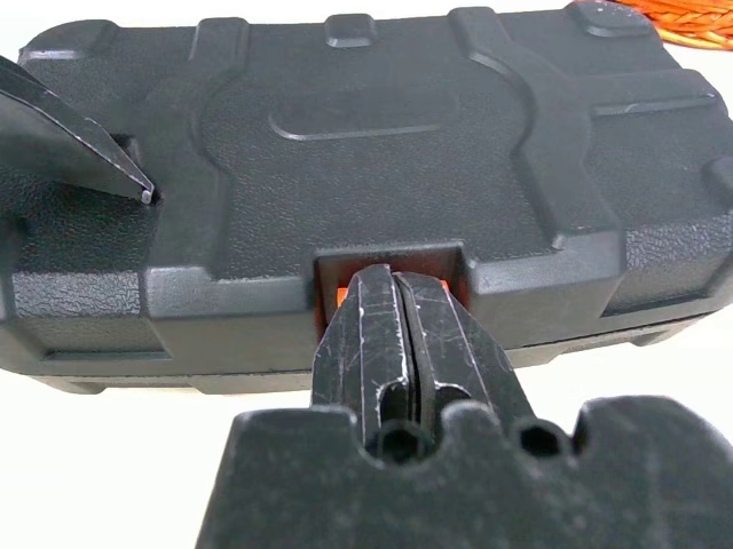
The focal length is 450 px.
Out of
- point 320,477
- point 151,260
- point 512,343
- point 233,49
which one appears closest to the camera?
point 320,477

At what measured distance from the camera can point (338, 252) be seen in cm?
11.0

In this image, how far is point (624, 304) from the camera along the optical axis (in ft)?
0.424

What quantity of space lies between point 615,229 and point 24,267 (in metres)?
0.147

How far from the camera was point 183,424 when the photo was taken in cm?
14.2

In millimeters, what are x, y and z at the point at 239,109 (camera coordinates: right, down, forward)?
(-38, -52, 142)

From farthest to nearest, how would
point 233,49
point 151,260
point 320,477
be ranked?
point 233,49 → point 151,260 → point 320,477

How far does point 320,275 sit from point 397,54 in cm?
9.4

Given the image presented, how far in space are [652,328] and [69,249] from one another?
170 mm

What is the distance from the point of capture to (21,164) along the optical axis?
117 millimetres

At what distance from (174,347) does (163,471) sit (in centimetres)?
4.3

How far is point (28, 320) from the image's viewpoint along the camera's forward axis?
0.111 meters

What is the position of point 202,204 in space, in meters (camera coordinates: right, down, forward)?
(-0.042, -0.018, 0.119)

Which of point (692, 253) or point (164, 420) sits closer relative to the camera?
point (692, 253)

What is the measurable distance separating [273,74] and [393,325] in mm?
112

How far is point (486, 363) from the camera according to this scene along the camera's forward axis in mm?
67

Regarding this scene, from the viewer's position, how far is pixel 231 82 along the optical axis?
0.149m

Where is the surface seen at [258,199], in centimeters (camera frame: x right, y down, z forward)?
(-2.7, -1.9, 12.0)

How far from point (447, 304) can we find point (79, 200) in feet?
0.332

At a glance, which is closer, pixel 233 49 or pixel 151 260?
pixel 151 260

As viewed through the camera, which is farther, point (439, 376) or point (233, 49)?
point (233, 49)

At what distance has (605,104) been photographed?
142 millimetres

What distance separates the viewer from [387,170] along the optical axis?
4.93 inches
